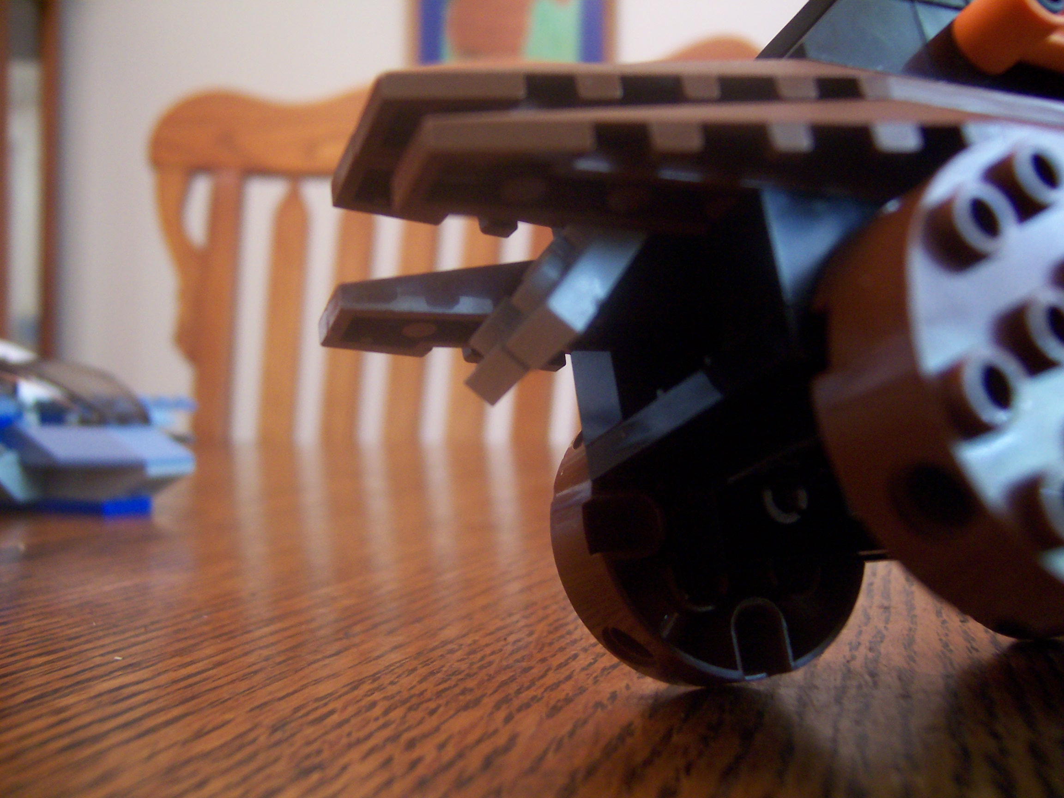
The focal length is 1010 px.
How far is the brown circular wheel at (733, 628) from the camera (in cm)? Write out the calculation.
Opposite edges: (553, 486), (850, 615)
Actual size: about 3.4 cm
Size in pixels = sqrt((850 - 553)^2 + (615 - 486)^2) = 324 px
Depth = focal length * actual size / size in pixels = 1010 * 3.4 / 324 = 10.6 cm
